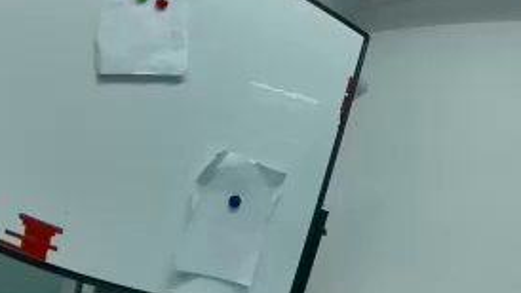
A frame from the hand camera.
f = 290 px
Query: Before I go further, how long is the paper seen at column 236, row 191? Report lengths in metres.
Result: 0.30 m
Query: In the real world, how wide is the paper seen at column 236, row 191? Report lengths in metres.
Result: 0.20 m
